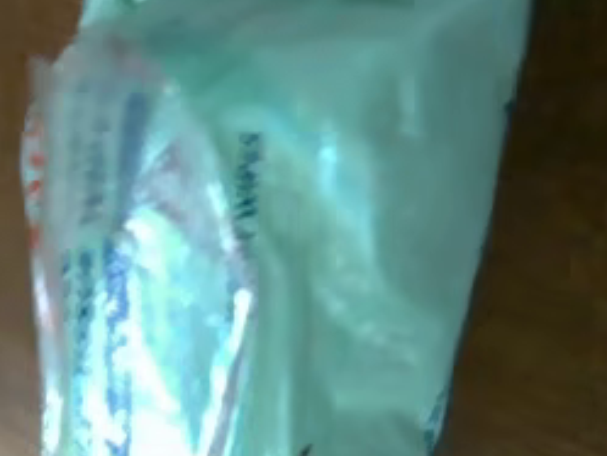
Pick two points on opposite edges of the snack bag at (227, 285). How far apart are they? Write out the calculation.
Actual size ≈ 6.2 cm
Edge pixels: (32, 224), (455, 357)
Apparent size = √((455 − 32)² + (357 − 224)²) = 443 px
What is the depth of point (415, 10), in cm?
7.4
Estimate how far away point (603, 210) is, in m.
0.097
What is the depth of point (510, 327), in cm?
11.0
